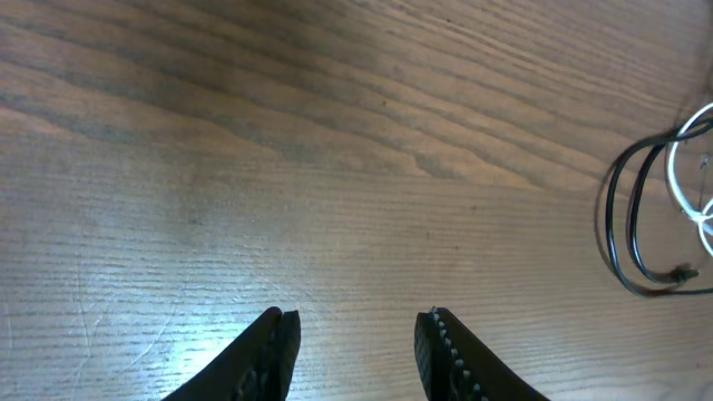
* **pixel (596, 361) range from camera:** 30.7 cm
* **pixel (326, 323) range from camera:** 20.3 cm
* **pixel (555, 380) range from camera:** 28.8 cm
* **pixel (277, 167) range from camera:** 18.5 cm
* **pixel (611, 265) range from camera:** 30.2 cm
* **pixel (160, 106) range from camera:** 16.2 cm
